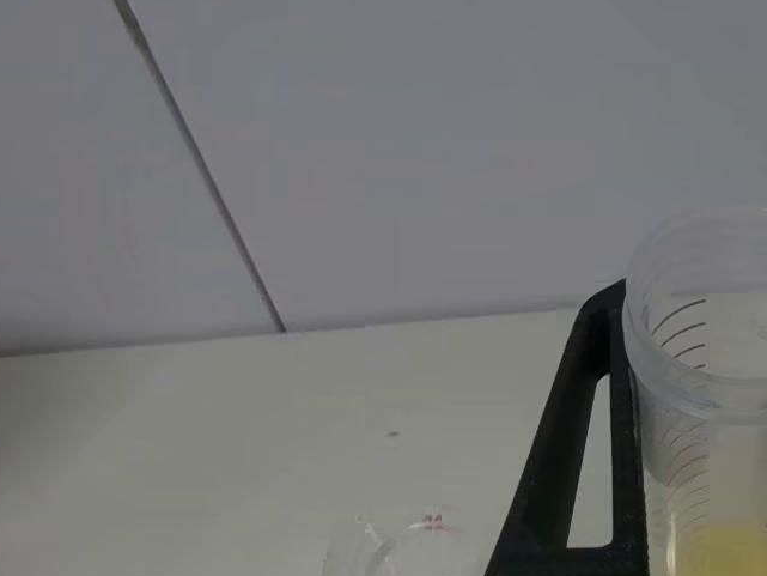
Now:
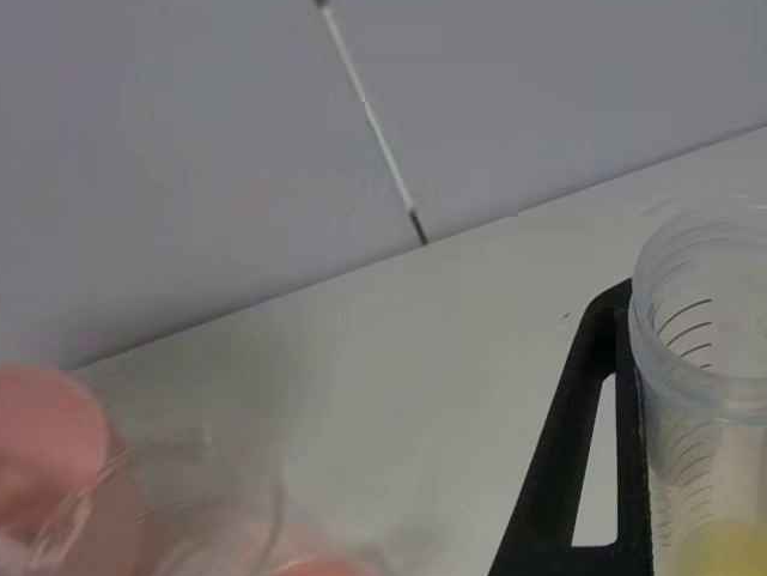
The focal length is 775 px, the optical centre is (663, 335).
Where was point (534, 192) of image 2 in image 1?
[425, 306]
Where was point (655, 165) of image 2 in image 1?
[577, 312]
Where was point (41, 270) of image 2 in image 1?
out of view
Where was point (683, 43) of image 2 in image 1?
[619, 178]
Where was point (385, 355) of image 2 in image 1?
[158, 444]
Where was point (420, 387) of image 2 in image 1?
[159, 496]
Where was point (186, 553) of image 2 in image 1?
out of view
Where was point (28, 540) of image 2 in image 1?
out of view
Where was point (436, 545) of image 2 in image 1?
out of view
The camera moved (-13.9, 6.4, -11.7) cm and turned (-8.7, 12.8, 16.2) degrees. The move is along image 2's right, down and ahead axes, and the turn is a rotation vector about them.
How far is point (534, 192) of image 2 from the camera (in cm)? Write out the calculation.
Same point in image 1: (425, 306)
Lens distortion: small
Without the rotation = (425, 306) rotated by (8.7, -12.8, -16.2) degrees = (200, 281)
Disparity in x = 200 − 534 = -334 px
Pixels from centre = 200 − 663 = -463 px
Depth = (focal length × move right − pixels from centre × move ahead) ÷ disparity = (775 × (-13.9) − (-463) × (-11.7)) ÷ (-334) = (-10772.5 − 5417.1) ÷ (-334) = -16189.6 ÷ (-334) = 48.5 cm
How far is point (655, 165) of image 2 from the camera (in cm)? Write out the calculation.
Same point in image 1: (577, 312)
Lens distortion: small
Without the rotation = (577, 312) rotated by (8.7, -12.8, -16.2) degrees = (373, 242)
Disparity in x = 373 − 655 = -282 px
Pixels from centre = 373 − 663 = -290 px
Depth = (focal length × move right − pixels from centre × move ahead) ÷ disparity = (775 × (-13.9) − (-290) × (-11.7)) ÷ (-282) = (-10772.5 − 3393) ÷ (-282) = -14165.5 ÷ (-282) = 50.2 cm
